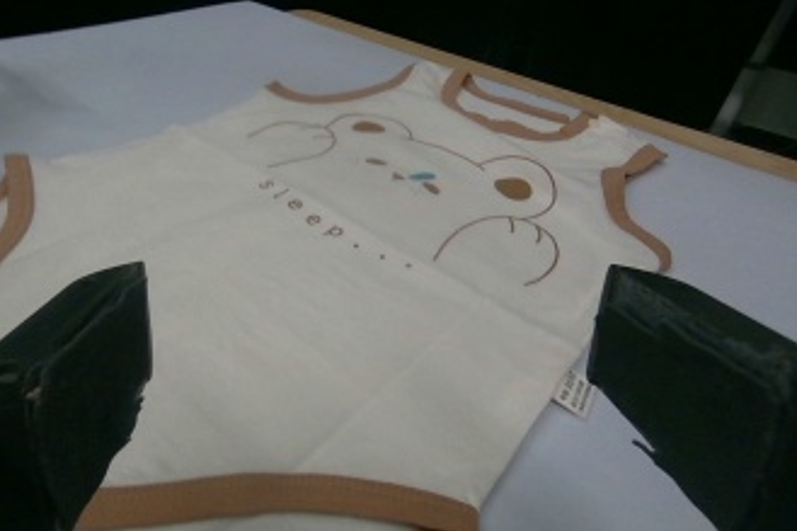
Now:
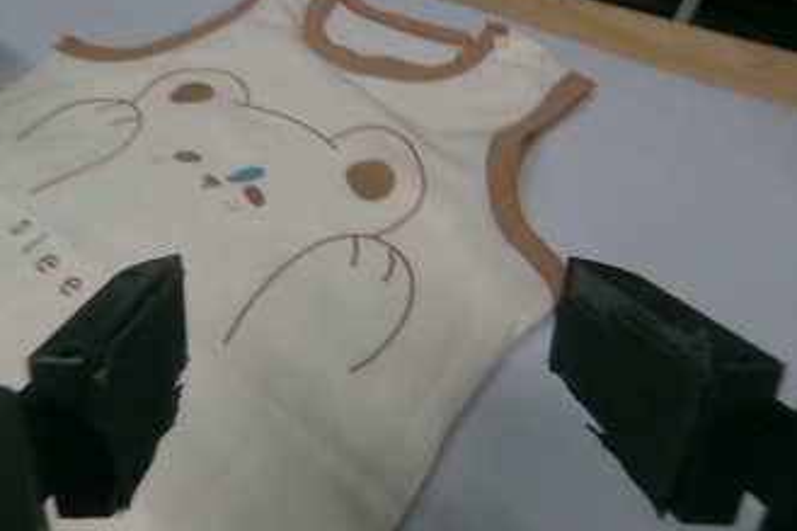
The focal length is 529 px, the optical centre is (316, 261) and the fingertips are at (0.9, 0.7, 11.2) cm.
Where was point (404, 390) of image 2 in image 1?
[564, 297]
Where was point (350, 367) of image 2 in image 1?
[524, 282]
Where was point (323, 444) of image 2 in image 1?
[517, 317]
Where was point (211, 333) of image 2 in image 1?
[425, 255]
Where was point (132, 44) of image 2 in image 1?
[319, 93]
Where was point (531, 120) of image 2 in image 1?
[626, 166]
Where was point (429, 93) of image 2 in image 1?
[546, 147]
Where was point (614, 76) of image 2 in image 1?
[677, 154]
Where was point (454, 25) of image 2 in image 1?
[556, 110]
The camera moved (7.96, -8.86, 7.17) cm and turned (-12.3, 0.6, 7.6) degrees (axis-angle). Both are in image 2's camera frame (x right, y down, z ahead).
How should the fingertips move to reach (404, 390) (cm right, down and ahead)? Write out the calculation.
Same point in image 1: (564, 297)
Lens distortion: small
Without the rotation = (564, 297) rotated by (12.3, -0.6, -7.6) degrees = (556, 150)
Disparity in y = 150 - 390 = -240 px
Pixels from centre = 150 - 261 = -111 px
Depth = (focal length × move down - pixels from centre × move ahead) / disparity = (529 × (-8.86) - (-111) × 7.17) / (-240) = (-4686.94 - (-795.87)) / (-240) = -3891.07 / (-240) = 16.2 cm
Right of the camera = (x - centre x) × depth / focal length = (404 - 316) × 16.2 / 529 = 2.7 cm
Down from the camera = (y - centre y) × depth / focal length = (390 - 261) × 16.2 / 529 = 4.0 cm
Offset = (right, down, depth) - fingertips = (2.7, 4.0, 16.2) - (0.9, 0.7, 11.2) = (1.8, 3.3, 5.0) cm
Is that point where the fingertips would close? no
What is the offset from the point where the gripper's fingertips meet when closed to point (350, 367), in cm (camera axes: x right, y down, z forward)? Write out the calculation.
Same point in image 1: (524, 282)
Lens distortion: small
Without the rotation = (524, 282) rotated by (12.3, -0.6, -7.6) degrees = (515, 140)
Disparity in y = 140 - 367 = -227 px
Pixels from centre = 140 - 261 = -121 px
Depth = (focal length × move down - pixels from centre × move ahead) / disparity = (529 × (-8.86) - (-121) × 7.17) / (-227) = (-4686.94 - (-867.57)) / (-227) = -3819.37 / (-227) = 16.8 cm
Right of the camera = (x - centre x) × depth / focal length = (350 - 316) × 16.8 / 529 = 1.1 cm
Down from the camera = (y - centre y) × depth / focal length = (367 - 261) × 16.8 / 529 = 3.4 cm
Offset = (right, down, depth) - fingertips = (1.1, 3.4, 16.8) - (0.9, 0.7, 11.2) = (0.2, 2.7, 5.6) cm
Is that point where the fingertips would close? no
